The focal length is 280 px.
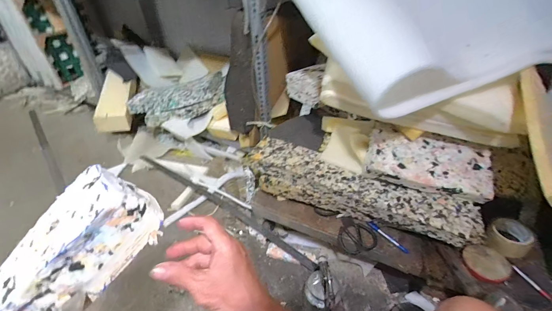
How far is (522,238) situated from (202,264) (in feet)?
3.028

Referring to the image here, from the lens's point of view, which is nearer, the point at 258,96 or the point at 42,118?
the point at 258,96

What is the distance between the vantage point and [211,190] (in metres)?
1.213

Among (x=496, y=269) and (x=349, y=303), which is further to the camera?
(x=349, y=303)

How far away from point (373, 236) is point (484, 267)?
0.273 m

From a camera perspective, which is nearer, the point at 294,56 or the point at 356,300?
the point at 356,300

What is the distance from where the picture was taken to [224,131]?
139.1 centimetres

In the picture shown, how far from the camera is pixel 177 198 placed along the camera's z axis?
118.9 cm

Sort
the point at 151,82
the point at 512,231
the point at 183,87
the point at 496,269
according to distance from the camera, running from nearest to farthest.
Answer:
the point at 496,269 → the point at 512,231 → the point at 183,87 → the point at 151,82

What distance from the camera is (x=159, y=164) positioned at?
138.6cm

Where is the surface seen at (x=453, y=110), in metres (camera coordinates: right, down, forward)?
(0.475, -0.119, 0.759)

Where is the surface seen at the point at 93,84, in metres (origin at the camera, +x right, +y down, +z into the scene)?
(-1.164, -0.451, 1.812)

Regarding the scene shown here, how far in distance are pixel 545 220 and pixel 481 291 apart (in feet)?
0.990

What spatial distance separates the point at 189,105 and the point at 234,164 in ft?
1.190

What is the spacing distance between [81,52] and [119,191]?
1.798m

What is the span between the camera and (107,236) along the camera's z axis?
30.9cm

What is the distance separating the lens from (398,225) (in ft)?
2.715

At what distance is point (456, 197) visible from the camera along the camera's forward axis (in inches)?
30.48

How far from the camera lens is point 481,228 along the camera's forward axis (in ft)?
2.527

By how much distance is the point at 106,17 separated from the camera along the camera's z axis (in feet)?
6.766

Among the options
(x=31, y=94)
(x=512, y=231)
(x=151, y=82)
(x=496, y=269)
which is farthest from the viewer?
(x=31, y=94)

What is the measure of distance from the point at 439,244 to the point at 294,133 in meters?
0.630

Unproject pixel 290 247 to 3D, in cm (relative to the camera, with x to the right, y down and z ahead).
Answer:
(4.9, 31.3, 97.0)
